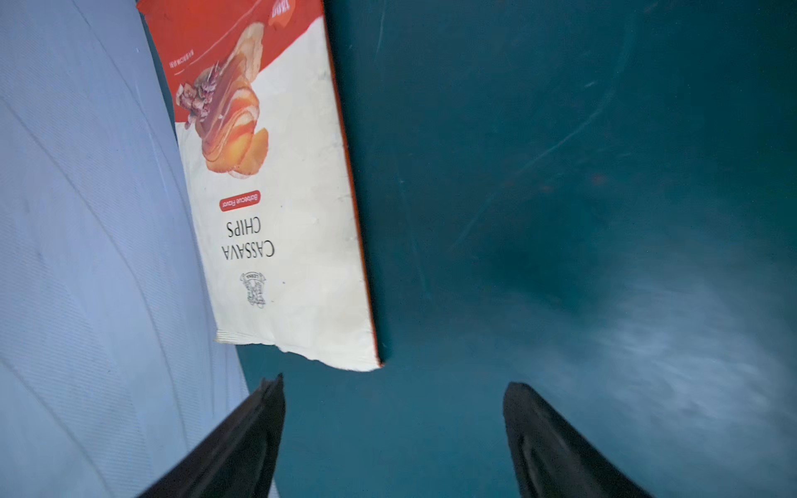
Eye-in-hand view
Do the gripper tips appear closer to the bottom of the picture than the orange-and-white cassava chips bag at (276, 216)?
Yes.
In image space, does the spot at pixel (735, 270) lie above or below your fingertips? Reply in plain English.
In the photo, the spot at pixel (735, 270) is above the fingertips.
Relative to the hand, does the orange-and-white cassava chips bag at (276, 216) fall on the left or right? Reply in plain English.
For the orange-and-white cassava chips bag at (276, 216), it's left.
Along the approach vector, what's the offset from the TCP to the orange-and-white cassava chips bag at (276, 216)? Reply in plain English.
4.5 inches more.
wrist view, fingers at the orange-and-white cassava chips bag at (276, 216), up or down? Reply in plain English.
In the picture, up.
